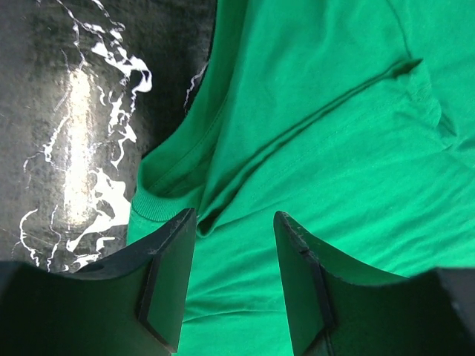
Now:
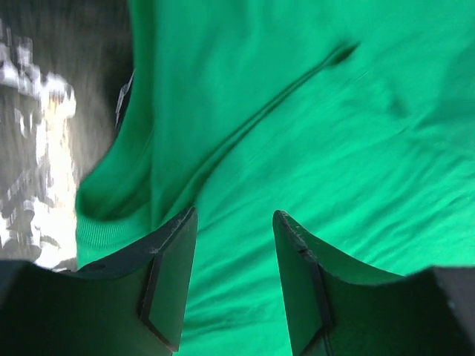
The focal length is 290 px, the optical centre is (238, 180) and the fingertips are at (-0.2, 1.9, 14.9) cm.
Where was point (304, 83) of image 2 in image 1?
[363, 90]
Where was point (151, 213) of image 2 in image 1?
[203, 196]
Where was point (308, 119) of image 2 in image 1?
[360, 125]
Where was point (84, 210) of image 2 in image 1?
[142, 183]
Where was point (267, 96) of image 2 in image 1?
[326, 99]
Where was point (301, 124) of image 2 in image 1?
[353, 129]
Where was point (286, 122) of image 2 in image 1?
[340, 125]
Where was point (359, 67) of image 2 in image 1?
[419, 81]
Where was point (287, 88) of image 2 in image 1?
[346, 93]
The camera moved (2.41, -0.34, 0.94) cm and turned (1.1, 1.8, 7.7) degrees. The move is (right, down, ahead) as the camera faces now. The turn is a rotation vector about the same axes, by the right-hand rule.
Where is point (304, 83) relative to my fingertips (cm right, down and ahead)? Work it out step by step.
Match in image 1: (363, 90)
Lens distortion: small
Corrected for the turn = (363, 90) rotated by (-1.1, -1.8, -7.7) degrees = (339, 82)
Shift in x = 339 − 304 = 35 px
Pixels from centre = 339 − 238 = 101 px
Depth = (focal length × move right − pixels from centre × move ahead) ÷ shift = (290 × 2.41 − 101 × 0.94) ÷ 35 = (698.9 − 94.94) ÷ 35 = 603.96 ÷ 35 = 17.3 cm
Right of the camera = (x − centre x) × depth ÷ focal length = (304 − 238) × 17.3 ÷ 290 = 3.9 cm
Down from the camera = (y − centre y) × depth ÷ focal length = (83 − 180) × 17.3 ÷ 290 = -5.8 cm
Offset = (right, down, depth) − fingertips = (3.9, -5.8, 17.3) − (-0.2, 1.9, 14.9) = (4.1, -7.7, 2.4) cm
If I closed now, would that point be between the fingertips? no
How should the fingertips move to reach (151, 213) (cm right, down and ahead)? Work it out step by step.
Match in image 1: (203, 196)
Lens distortion: small
Corrected for the turn = (203, 196) rotated by (-1.1, -1.8, -7.7) degrees = (197, 207)
Shift in x = 197 − 151 = 46 px
Pixels from centre = 197 − 238 = -41 px
Depth = (focal length × move right − pixels from centre × move ahead) ÷ shift = (290 × 2.41 − (-41) × 0.94) ÷ 46 = (698.9 − (-38.54)) ÷ 46 = 737.44 ÷ 46 = 16.0 cm
Right of the camera = (x − centre x) × depth ÷ focal length = (151 − 238) × 16.0 ÷ 290 = -4.8 cm
Down from the camera = (y − centre y) × depth ÷ focal length = (213 − 180) × 16.0 ÷ 290 = 1.8 cm
Offset = (right, down, depth) − fingertips = (-4.8, 1.8, 16.0) − (-0.2, 1.9, 14.9) = (-4.6, -0.1, 1.1) cm
If I closed now, would that point be between the fingertips? maybe
